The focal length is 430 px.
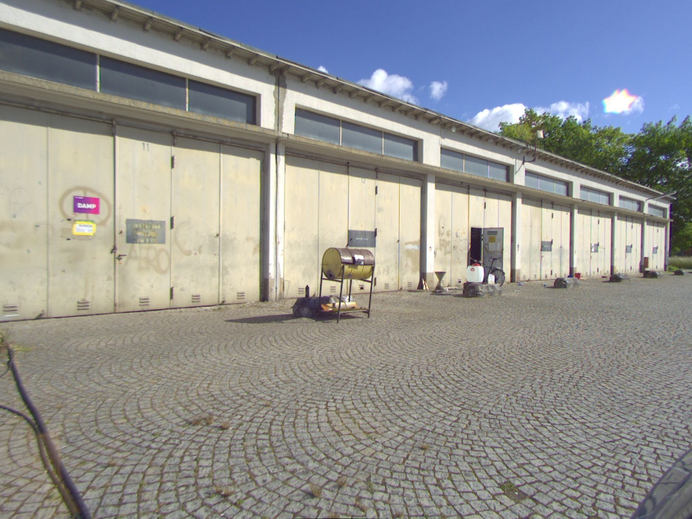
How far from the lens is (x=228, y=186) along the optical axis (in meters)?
9.72

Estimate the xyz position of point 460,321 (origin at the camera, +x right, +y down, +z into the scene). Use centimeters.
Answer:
(220, 115, 828)

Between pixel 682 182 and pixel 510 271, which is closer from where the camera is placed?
pixel 510 271

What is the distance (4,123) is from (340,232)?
752cm

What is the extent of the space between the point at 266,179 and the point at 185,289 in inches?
124

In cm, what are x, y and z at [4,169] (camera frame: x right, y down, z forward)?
(-573, -145, 709)

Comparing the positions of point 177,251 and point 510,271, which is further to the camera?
point 510,271

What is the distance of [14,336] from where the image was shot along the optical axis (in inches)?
240

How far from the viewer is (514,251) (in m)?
18.3

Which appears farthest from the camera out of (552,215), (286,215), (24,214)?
(552,215)

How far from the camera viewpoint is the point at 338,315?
8419 mm

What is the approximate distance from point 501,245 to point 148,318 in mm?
12731

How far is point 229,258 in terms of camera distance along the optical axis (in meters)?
9.82

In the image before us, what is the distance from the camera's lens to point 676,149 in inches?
1385

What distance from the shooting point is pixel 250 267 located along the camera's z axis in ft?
33.4

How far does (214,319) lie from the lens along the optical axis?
319 inches

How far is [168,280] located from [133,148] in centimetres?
264

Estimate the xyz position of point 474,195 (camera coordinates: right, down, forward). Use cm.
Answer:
(483, -233, 1620)

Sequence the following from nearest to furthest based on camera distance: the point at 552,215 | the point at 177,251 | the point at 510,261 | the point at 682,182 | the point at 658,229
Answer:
the point at 177,251
the point at 510,261
the point at 552,215
the point at 658,229
the point at 682,182

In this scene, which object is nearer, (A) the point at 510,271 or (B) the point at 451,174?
(B) the point at 451,174

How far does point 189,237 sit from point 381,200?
600cm

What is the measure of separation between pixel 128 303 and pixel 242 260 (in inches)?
103

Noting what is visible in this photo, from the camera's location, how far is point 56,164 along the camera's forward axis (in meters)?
7.57
